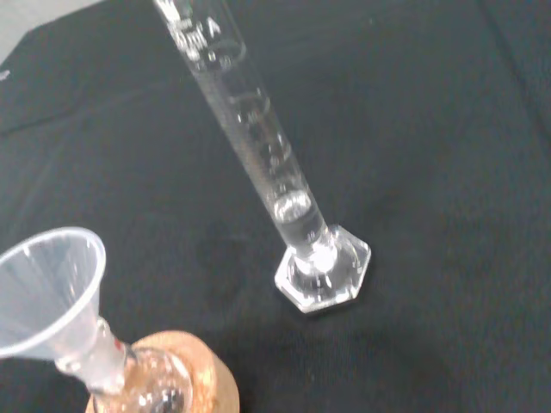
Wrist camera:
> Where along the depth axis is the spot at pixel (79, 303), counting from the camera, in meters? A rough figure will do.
0.20 m
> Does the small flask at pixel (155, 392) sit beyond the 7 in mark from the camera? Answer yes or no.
yes
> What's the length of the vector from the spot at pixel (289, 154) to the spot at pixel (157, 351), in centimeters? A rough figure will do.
12 cm
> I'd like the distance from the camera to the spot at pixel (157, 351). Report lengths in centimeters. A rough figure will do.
27 cm
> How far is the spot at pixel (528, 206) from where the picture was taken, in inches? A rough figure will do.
12 in
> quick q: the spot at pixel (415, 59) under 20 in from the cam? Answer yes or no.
yes
